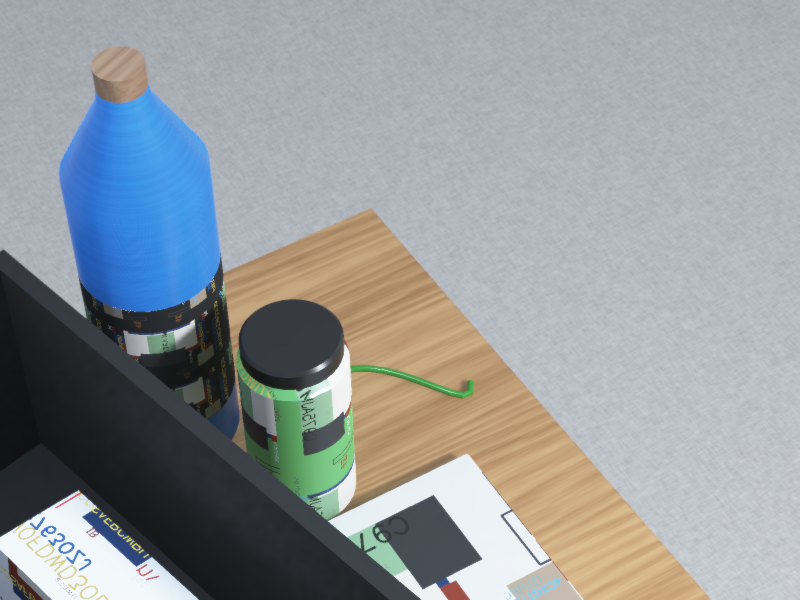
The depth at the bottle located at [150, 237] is 113 cm.
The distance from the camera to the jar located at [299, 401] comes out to 116 cm.
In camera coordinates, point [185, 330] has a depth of 120 cm.
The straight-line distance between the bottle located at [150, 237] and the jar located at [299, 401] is 13 cm.
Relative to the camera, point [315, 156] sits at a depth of 285 cm.
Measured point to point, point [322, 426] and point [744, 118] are 183 cm apart.
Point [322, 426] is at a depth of 119 cm.
